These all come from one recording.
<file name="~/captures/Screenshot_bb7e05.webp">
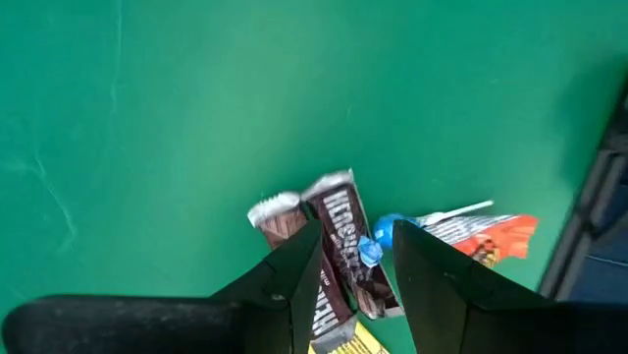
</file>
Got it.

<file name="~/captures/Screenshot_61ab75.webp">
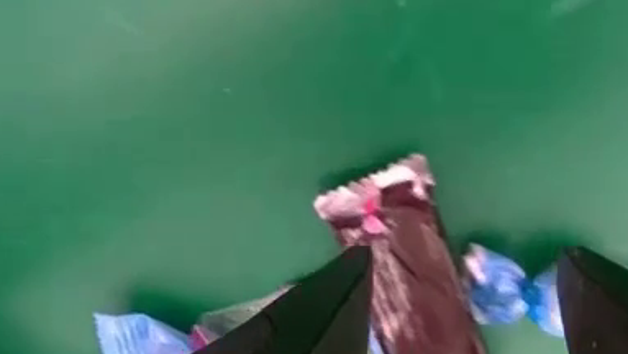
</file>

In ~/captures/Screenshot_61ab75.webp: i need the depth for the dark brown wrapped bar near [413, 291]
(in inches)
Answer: 5.6 in
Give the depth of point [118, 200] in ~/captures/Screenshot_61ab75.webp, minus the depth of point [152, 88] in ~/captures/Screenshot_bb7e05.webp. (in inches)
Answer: -1.0 in
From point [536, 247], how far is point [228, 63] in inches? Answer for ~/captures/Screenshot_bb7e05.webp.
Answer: 8.6 in
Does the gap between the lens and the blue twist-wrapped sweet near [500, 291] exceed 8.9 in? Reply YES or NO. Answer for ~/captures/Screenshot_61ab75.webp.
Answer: NO
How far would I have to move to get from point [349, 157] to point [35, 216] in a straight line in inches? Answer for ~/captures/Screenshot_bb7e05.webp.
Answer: 6.8 in
